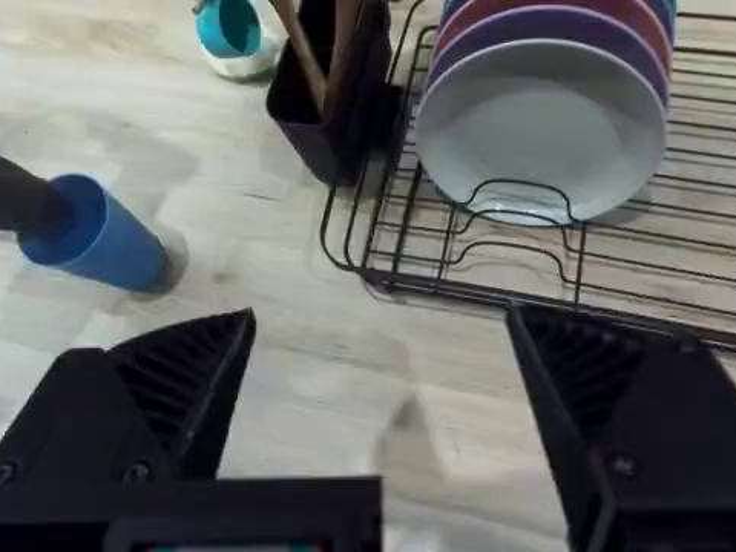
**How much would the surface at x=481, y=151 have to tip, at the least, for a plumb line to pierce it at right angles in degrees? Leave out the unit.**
69

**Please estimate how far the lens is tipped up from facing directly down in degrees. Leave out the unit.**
21

